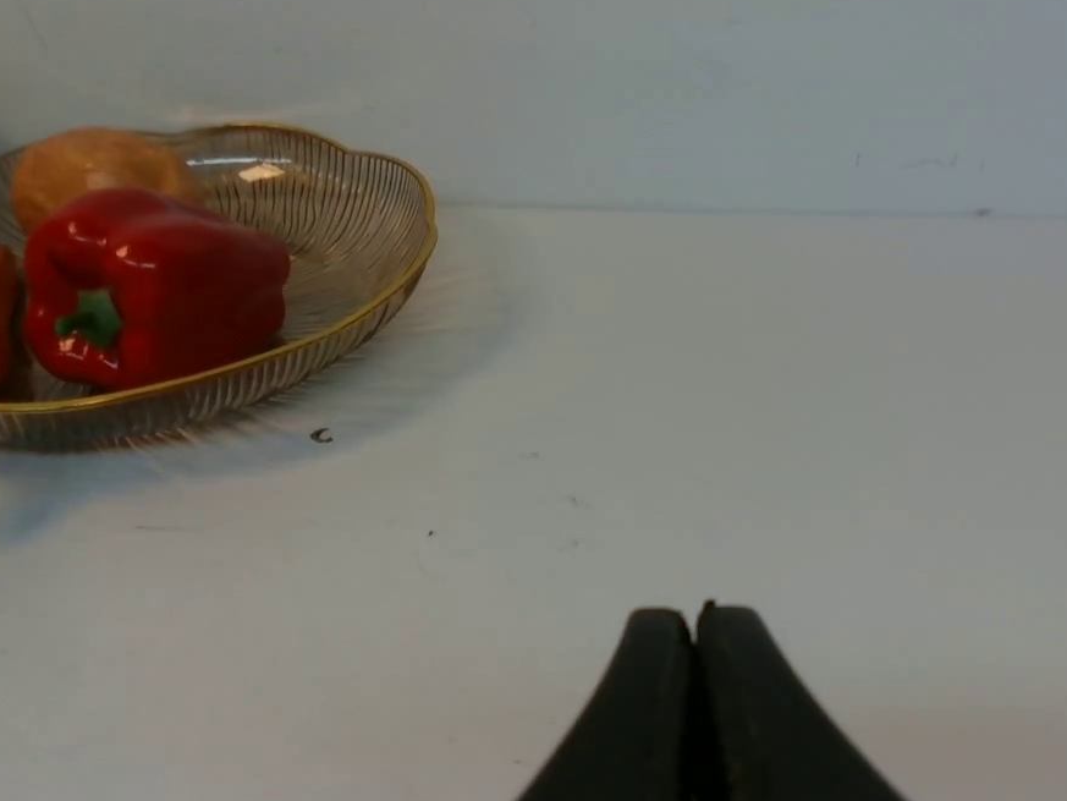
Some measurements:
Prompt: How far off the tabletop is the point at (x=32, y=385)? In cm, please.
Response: 1.8 cm.

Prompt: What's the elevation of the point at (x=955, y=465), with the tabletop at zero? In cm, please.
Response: 0.0 cm.

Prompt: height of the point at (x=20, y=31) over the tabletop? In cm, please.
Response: 9.0 cm.

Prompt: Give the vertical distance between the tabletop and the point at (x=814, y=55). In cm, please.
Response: 7.8 cm.

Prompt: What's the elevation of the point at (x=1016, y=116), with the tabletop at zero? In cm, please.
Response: 4.9 cm.

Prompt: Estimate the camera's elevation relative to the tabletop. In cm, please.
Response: 22.4 cm.

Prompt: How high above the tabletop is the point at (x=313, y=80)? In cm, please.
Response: 6.6 cm.

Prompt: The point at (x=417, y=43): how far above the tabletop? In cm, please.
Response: 8.4 cm.

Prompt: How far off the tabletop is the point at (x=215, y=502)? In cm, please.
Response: 0.0 cm.

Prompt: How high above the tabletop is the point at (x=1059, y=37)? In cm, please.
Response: 8.6 cm.

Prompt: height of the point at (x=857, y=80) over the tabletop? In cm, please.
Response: 6.7 cm.

